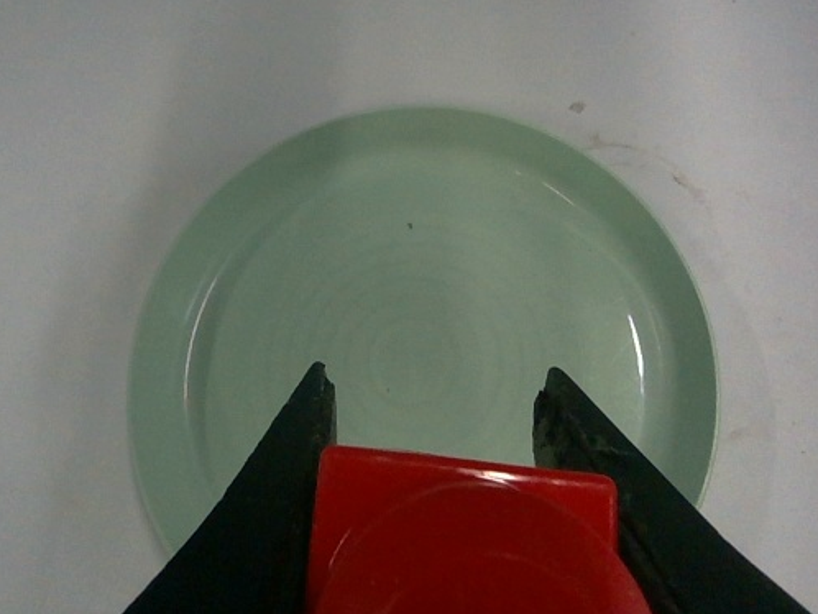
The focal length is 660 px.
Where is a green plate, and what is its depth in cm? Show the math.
Position in the image: (421, 274)
Edge pixels: (133, 344), (697, 291)
Apparent size = sqrt((697 - 133)**2 + (344 - 291)**2) = 566 px
Actual size ~ 19.8 cm
Depth = focal length * actual size / apparent size = 660 * 19.8 / 566 = 23.1 cm
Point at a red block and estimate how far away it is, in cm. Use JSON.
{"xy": [462, 537], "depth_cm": 6.2}
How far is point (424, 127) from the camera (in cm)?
25.7
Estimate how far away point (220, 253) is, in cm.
24.8
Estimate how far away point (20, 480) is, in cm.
22.5
